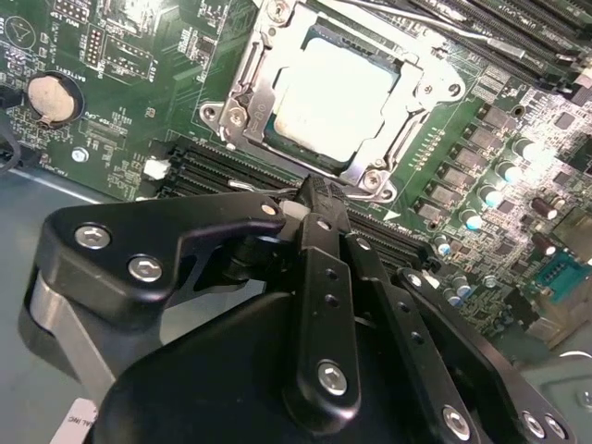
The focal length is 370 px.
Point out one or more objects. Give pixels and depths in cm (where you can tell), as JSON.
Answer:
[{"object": "silver cpu cover", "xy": [249, 89], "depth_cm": 15.8}, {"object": "thin wire locking lever", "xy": [416, 20]}]

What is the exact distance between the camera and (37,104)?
0.534ft

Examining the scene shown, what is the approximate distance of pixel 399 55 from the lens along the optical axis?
15.0 cm

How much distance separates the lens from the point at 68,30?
0.153 metres

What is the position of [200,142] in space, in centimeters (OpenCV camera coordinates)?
(-4.5, -3.7, 17.5)

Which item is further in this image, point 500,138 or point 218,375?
point 500,138

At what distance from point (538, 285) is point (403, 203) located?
0.320ft

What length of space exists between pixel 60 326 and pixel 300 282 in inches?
1.98

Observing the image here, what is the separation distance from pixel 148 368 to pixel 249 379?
0.056ft

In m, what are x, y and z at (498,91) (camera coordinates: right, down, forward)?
(0.089, -0.057, 0.159)

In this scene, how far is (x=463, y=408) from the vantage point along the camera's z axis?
69mm

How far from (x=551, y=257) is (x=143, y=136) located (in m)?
0.224

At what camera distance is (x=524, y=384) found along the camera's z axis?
0.293 ft

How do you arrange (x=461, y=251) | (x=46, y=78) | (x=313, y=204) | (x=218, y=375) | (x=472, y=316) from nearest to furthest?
(x=218, y=375) → (x=313, y=204) → (x=46, y=78) → (x=461, y=251) → (x=472, y=316)

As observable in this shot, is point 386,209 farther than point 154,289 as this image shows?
Yes

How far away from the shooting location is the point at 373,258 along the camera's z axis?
4.64 inches

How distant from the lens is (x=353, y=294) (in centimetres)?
10.6

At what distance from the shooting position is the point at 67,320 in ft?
0.224
